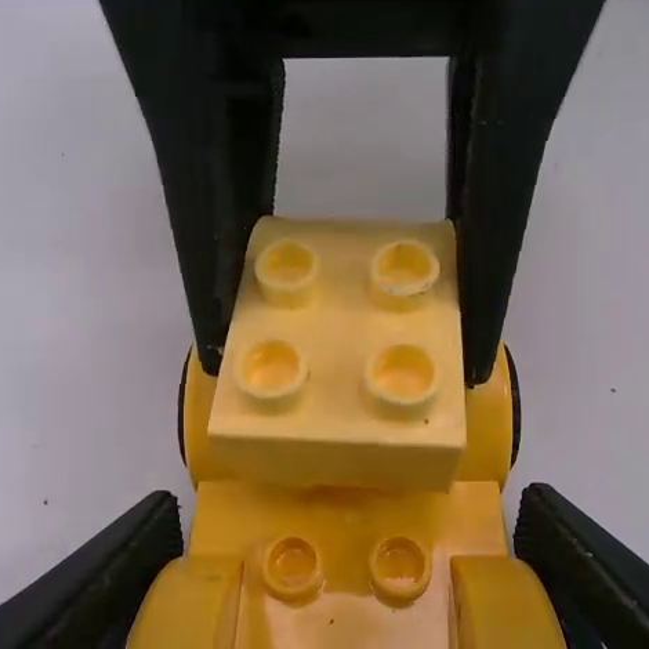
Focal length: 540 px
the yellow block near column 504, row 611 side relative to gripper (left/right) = right
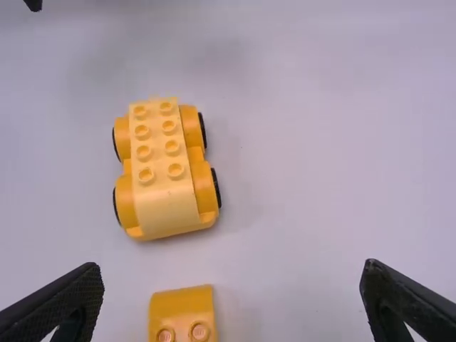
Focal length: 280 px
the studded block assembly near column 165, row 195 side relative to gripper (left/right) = left
